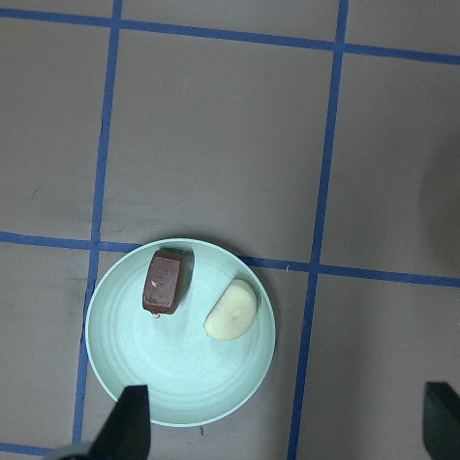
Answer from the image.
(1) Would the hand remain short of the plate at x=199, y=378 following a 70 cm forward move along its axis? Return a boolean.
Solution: False
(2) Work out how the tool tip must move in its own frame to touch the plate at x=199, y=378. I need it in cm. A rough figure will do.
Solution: 7 left, 13 down, 32 forward
